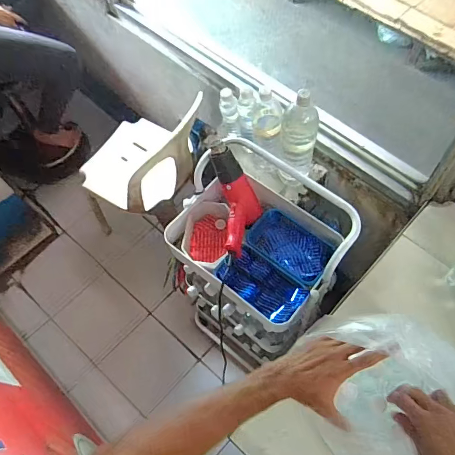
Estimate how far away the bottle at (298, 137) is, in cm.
95.2
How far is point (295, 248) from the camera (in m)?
0.98
